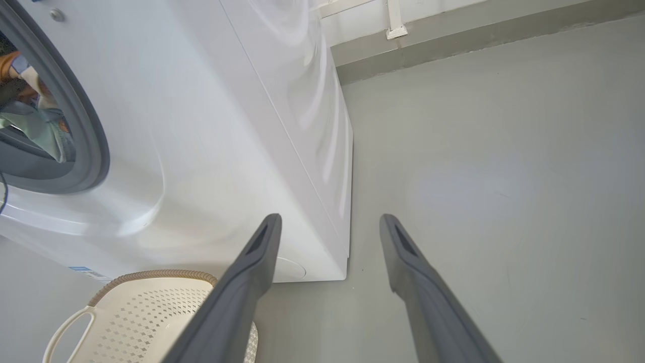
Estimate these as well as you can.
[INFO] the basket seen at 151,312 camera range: 45.1 centimetres
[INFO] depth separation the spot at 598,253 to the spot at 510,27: 42.2 centimetres
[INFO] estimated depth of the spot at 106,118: 21.2 centimetres
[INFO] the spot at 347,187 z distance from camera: 49.6 centimetres
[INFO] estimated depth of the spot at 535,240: 35.8 centimetres
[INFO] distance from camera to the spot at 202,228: 30.4 centimetres
